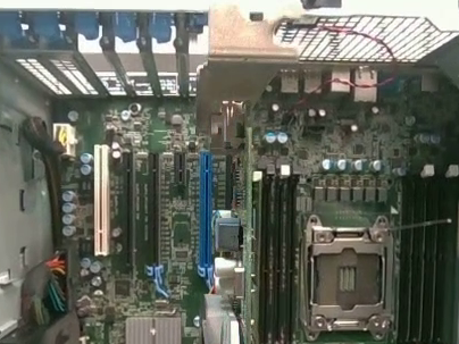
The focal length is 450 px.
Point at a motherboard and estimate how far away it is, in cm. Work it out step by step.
Pixel: (308, 212)
Opposite edges: (65, 242), (454, 254)
Span in the image = √((454 − 65)² + (254 − 242)²) = 389 px
Actual span ≈ 31.7 cm
Depth = focal length × actual span / span in the image = 450 × 31.7 / 389 = 36.7 cm
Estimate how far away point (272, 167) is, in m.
0.341
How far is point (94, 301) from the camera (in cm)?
36.2
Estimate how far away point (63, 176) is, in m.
0.356
